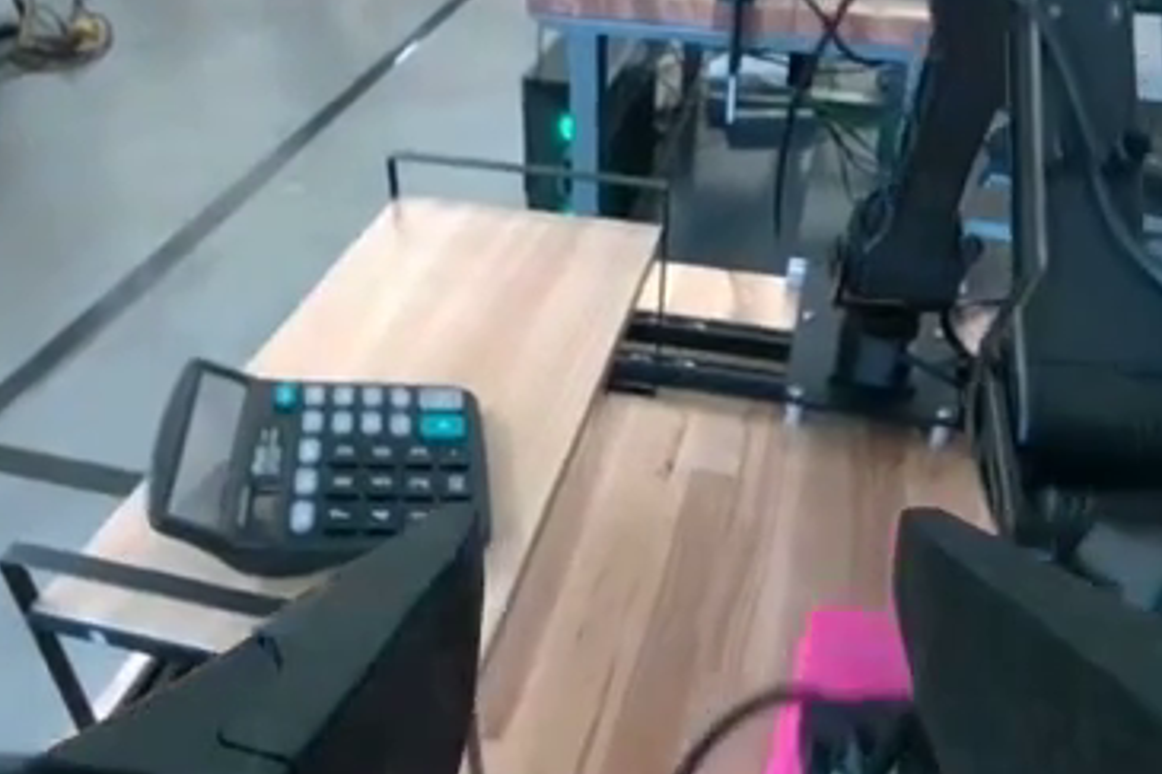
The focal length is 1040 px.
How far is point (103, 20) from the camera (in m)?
4.325
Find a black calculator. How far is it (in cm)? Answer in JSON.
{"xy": [319, 460], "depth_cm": 48.6}
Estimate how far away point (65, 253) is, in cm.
288.3
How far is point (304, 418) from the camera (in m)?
0.508
